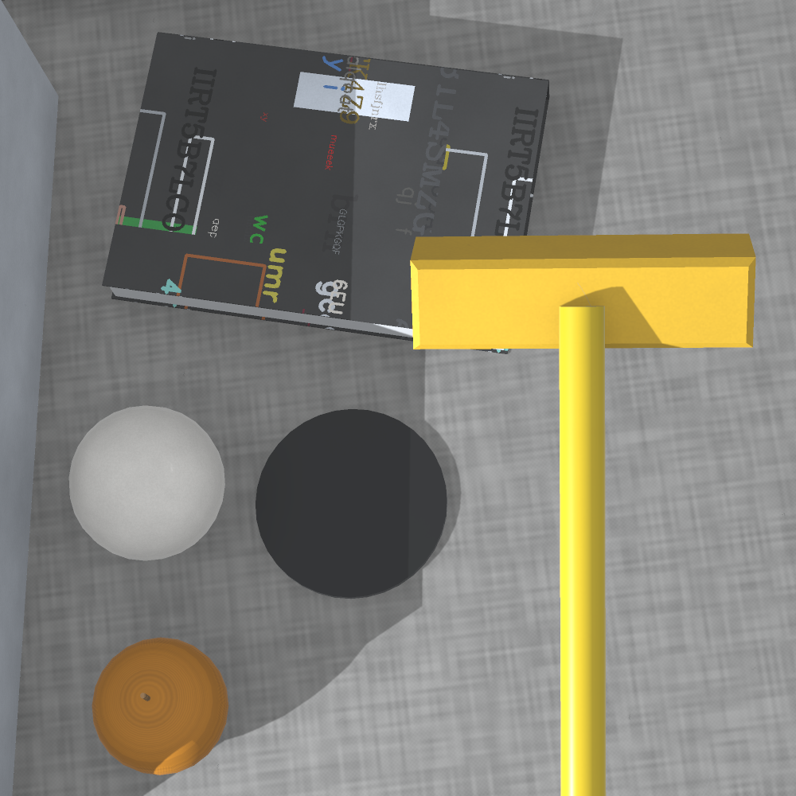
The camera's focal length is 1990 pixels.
From the viewpoint of this photo, the book @ (314, 180) is 98.6 cm away.
The depth of the ball @ (146, 482) is 90.0 cm.
The image puts the coaster @ (351, 503) at a depth of 95.9 cm.
The camera's distance to pixel (326, 56) comes out to 100.4 cm.
The vector from the coaster @ (351, 503) to the ball @ (146, 482) has a length of 10.9 cm.
The real-world distance between pixel (19, 150) and the book @ (314, 180) is approximately 14.4 cm.
The estimated depth of pixel (148, 454) from the camera is 90.3 cm.
The segment joining pixel (326, 56) and pixel (428, 778) has a length of 36.1 cm.
